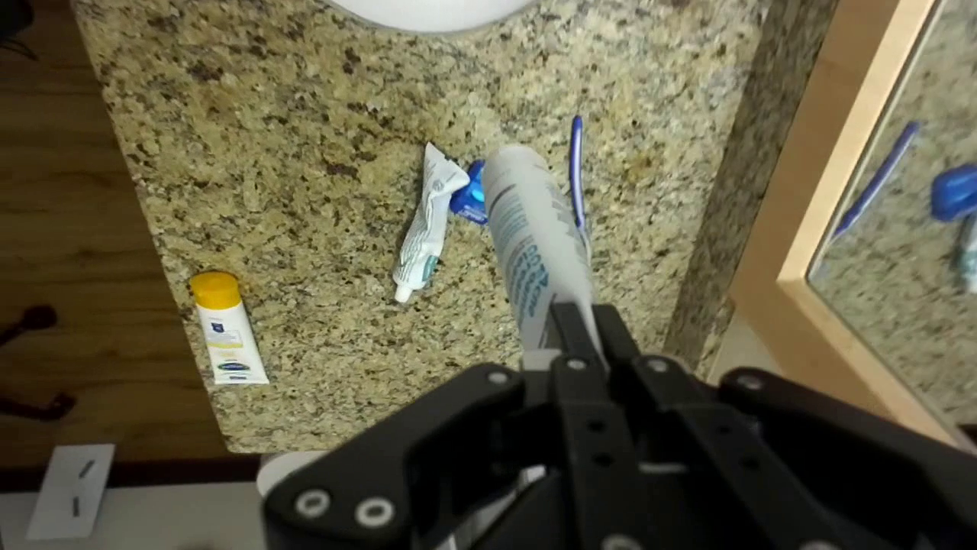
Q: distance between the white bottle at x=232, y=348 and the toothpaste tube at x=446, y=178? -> The Euclidean distance from the white bottle at x=232, y=348 to the toothpaste tube at x=446, y=178 measures 30.6 cm.
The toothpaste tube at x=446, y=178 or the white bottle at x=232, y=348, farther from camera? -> Between the white bottle at x=232, y=348 and the toothpaste tube at x=446, y=178, the one that lies farther from the camera is the white bottle.
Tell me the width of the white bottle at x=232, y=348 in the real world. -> The white bottle at x=232, y=348 has a width of 4.6 cm.
